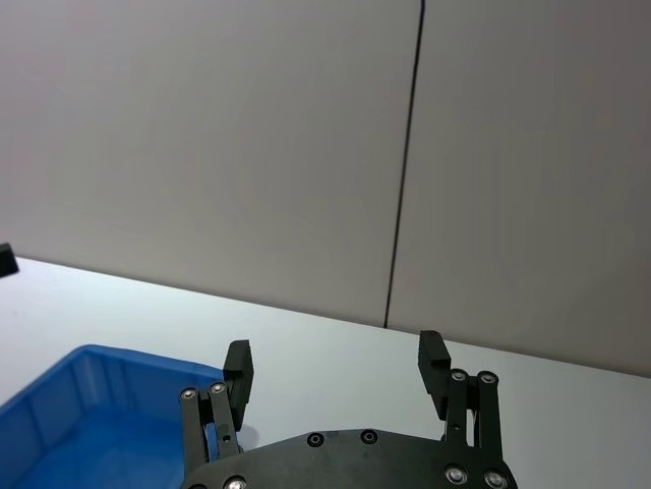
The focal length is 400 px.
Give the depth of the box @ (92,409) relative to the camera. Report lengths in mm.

Depth: 410mm.

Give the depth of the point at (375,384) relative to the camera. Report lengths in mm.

Depth: 470mm.

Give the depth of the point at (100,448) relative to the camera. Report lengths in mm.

Depth: 372mm.

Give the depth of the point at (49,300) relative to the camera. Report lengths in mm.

Depth: 603mm.

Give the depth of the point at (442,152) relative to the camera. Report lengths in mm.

Depth: 476mm.

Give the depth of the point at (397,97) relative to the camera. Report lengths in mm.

Depth: 469mm.

